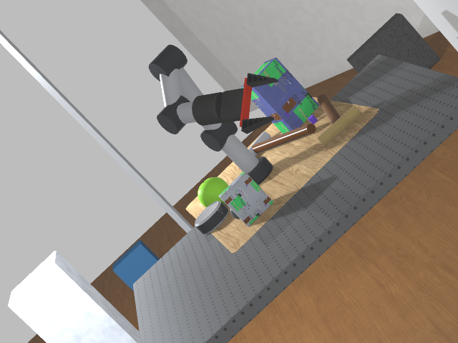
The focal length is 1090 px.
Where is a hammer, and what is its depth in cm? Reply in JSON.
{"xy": [280, 139], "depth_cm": 267.3}
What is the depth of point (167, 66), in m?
2.451
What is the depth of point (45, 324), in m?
3.741
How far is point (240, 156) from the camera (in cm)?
257.1
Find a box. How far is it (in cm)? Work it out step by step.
Pixel: (283, 97)
Endpoints: (263, 111), (297, 81)
Size in the image = √((297 − 263)² + (111 − 81)²) = 45 px
Real size ≈ 11.4 cm
Distance = focal length × real size ÷ size in the image = 1090 × 11.4 ÷ 45 = 276.1 cm
